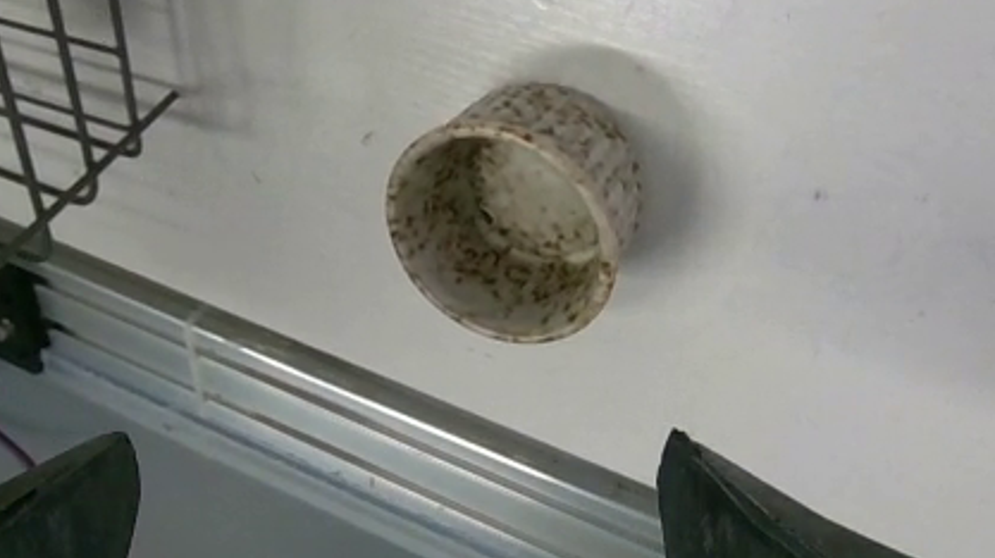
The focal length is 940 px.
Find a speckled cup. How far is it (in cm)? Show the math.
Location: (516, 199)
Edge pixels: (418, 286), (631, 150)
Size in pixels = √((631 - 418)² + (286 - 150)²) = 253 px
Physical size ≈ 7.7 cm
Distance = focal length · physical size / size in pixels = 940 · 7.7 / 253 = 28.6 cm
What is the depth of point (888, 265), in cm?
26.0
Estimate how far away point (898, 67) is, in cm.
22.9
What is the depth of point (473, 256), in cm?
30.8
